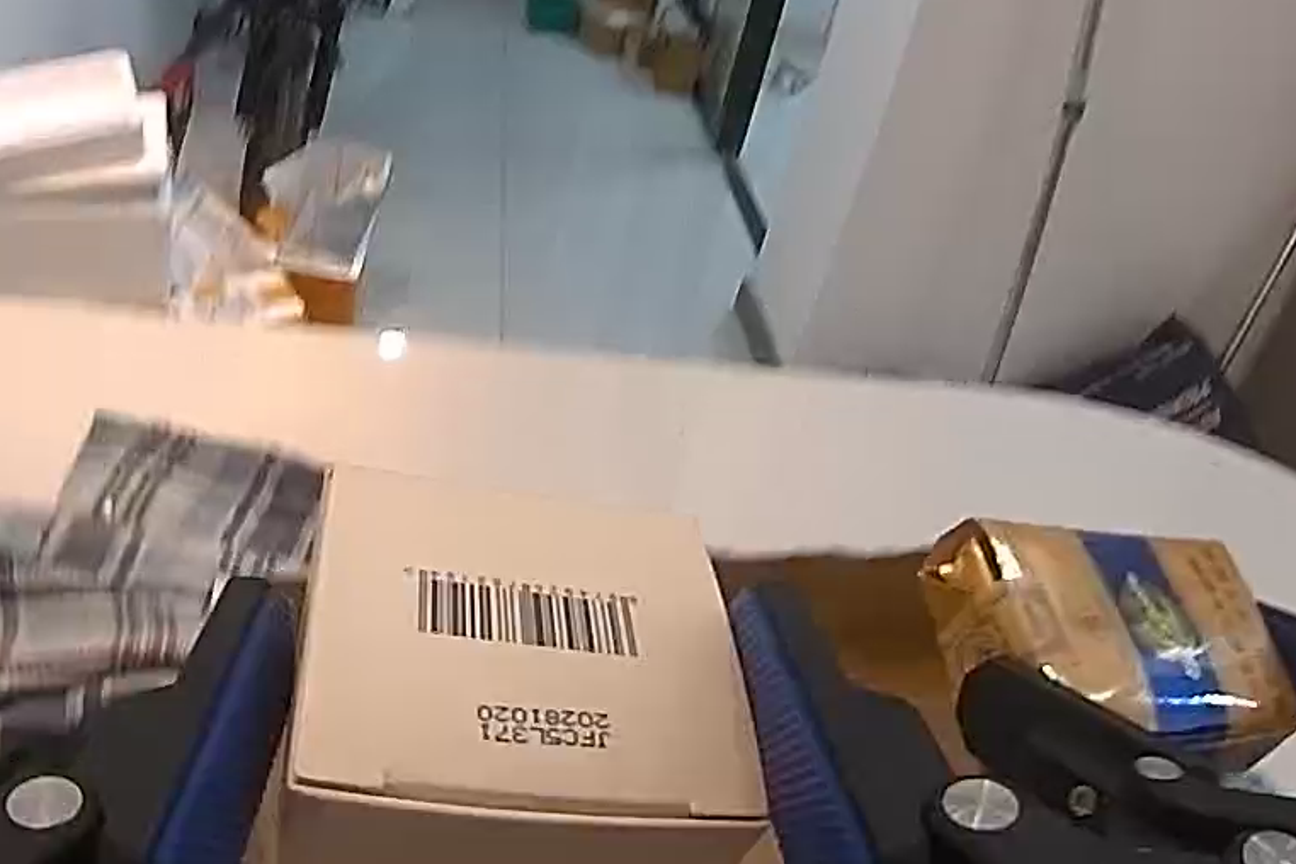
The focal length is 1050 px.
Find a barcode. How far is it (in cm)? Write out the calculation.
Position in the image: (460, 608)
Edge pixels: (417, 601), (634, 629)
Span in the image = sqrt((634 - 417)^2 + (629 - 601)^2) = 219 px
Real span ≈ 2.5 cm
Depth = focal length * real span / span in the image = 1050 * 2.5 / 219 = 12.0 cm
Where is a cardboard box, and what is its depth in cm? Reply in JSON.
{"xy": [526, 754], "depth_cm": 10.0}
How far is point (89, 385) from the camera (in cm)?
36.0
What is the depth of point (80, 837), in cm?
6.9
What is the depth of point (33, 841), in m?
0.067
